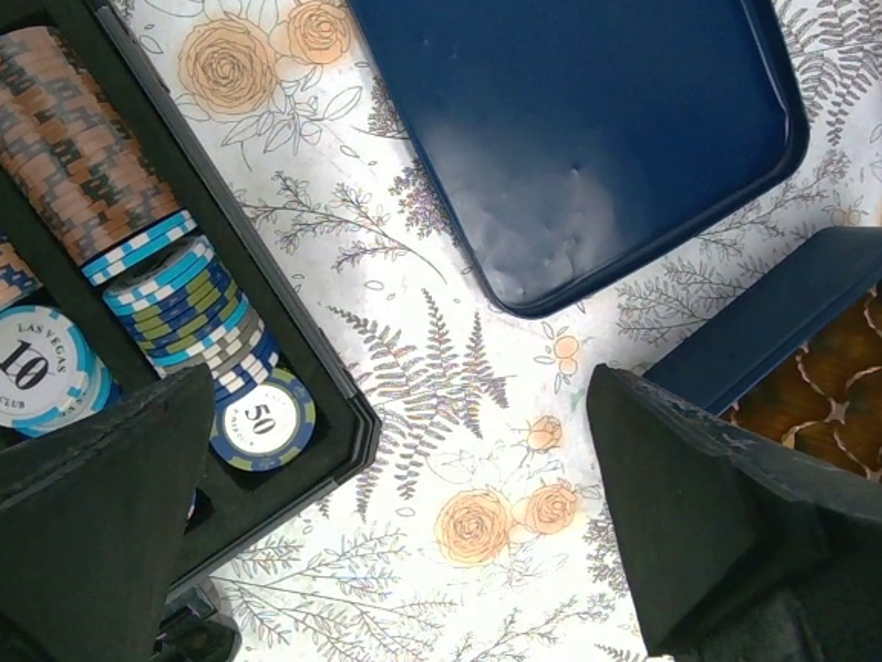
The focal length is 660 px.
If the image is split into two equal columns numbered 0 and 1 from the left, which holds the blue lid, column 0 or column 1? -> column 1
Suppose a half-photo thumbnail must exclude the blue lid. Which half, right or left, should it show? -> left
